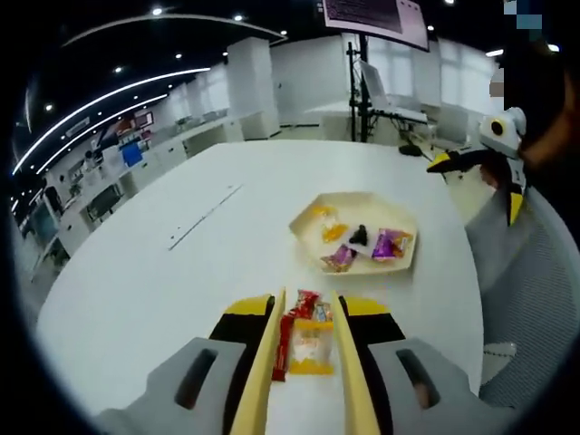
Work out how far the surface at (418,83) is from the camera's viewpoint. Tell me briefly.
Around 2.98 m.
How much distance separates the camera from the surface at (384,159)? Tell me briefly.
The camera is 0.59 m from the surface at (384,159).
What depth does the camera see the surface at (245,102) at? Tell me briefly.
Approximately 3.70 m.
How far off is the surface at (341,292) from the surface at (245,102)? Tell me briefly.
Straight line: 4.59 m.
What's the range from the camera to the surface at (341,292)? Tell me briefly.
Somewhere near 0.24 m.
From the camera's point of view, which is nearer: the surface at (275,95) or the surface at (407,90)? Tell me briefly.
That's the surface at (407,90).
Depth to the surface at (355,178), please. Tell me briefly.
Roughly 0.50 m.
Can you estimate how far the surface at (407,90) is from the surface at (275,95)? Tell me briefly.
~3.27 m
